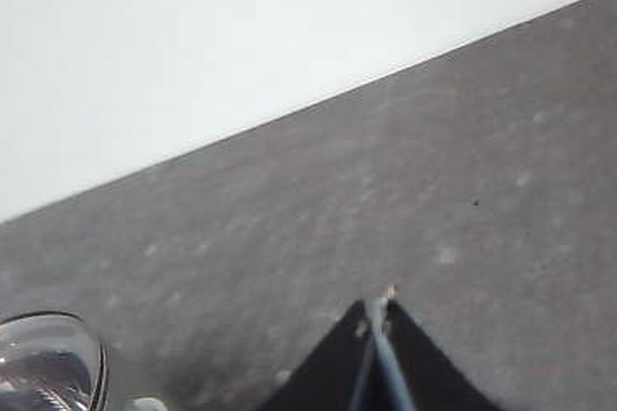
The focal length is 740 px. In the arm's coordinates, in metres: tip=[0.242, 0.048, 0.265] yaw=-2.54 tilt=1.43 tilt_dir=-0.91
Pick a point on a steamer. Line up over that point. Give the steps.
Steamer: at (2, 401)
Where the gripper would land: below the image
Gap right in the image: about -0.317 m
Gap up in the image: about 0.231 m
Image right, in the arm's axes = (cos(yaw), sin(yaw)) = (cos(-2.54), sin(-2.54)) = (-0.824, -0.566)
Image up, in the arm's axes = (-sin(yaw), cos(yaw)) = (0.566, -0.824)
Move = gap right * image right + gap up * image up = -0.317 * (-0.824, -0.566) + 0.231 * (0.566, -0.824) = (0.392, -0.011) m
New position = tip + move = (0.242, 0.048) + (0.392, -0.011) = (0.634, 0.037) m
Distance to move = sqrt(0.392^2 + (-0.011)^2) = 0.392 m
Lined up before moving (within 0.02 m)? 0.392 >= 0.02, so no
